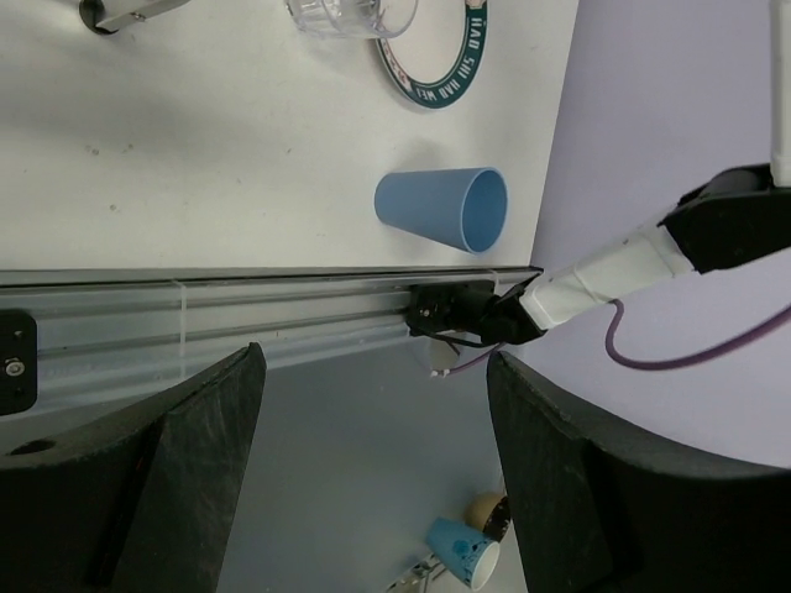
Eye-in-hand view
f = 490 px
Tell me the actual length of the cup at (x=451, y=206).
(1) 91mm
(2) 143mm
2
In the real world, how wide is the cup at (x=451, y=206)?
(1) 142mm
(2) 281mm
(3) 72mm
3
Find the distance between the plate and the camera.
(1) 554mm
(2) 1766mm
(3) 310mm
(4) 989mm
1
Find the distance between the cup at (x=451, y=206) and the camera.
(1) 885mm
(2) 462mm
2
